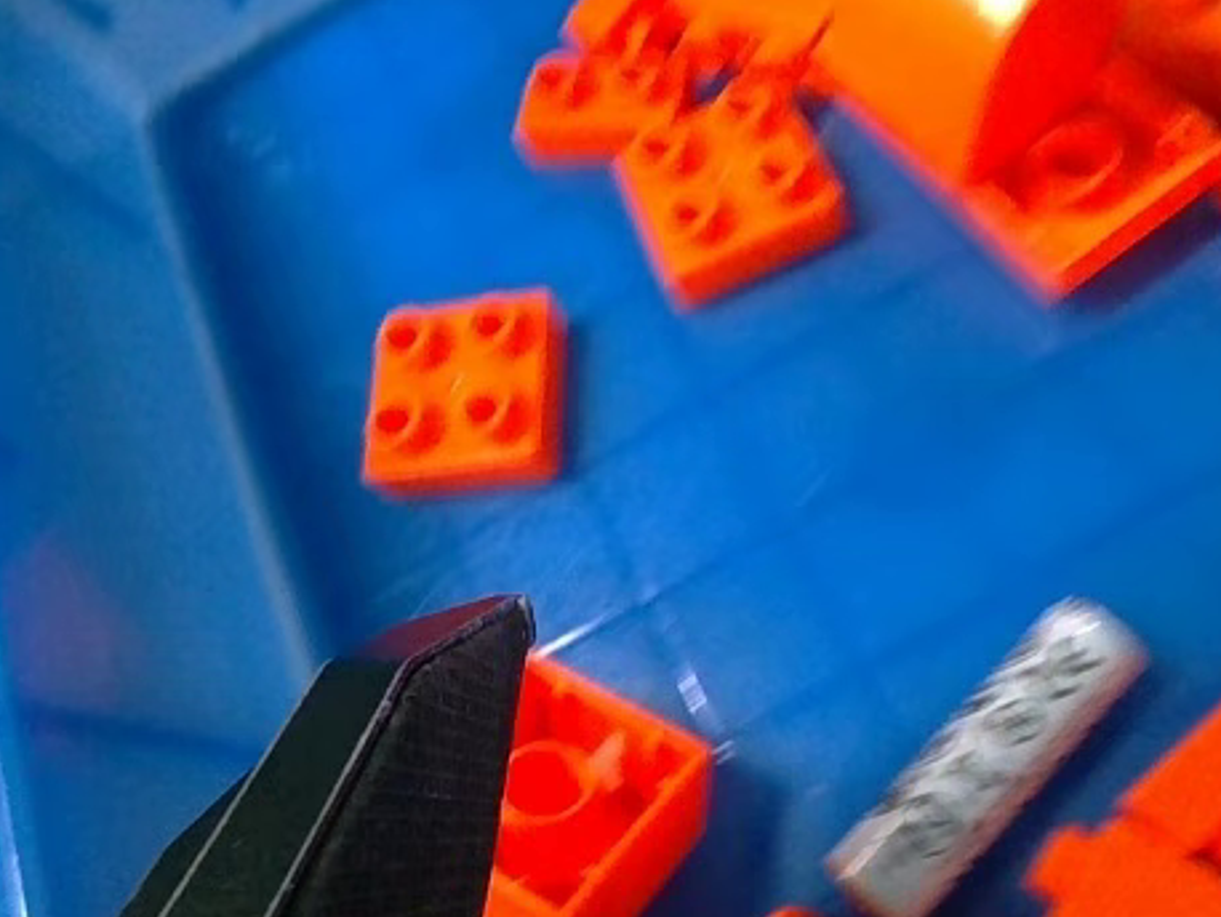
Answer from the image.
Estimate the battery seen at (1073, 667)'s real width, not how big it looks in the image. (in cm) -> ~1.4cm
depth of the battery seen at (1073, 667)
(in cm) -> ~13.6cm
Next: overall length of the battery seen at (1073, 667). (in cm) -> ~5.0cm
